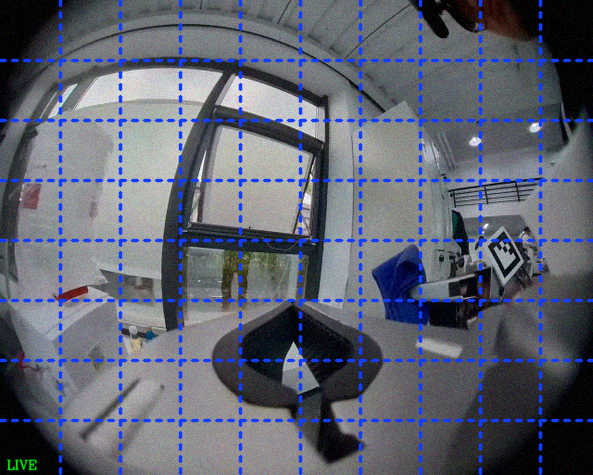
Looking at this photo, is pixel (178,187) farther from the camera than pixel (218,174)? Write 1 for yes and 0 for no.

0

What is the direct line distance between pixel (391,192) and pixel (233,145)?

106 centimetres

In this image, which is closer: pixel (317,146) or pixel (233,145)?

pixel (233,145)

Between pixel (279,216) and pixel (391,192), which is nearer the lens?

pixel (391,192)

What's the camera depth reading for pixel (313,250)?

101 centimetres

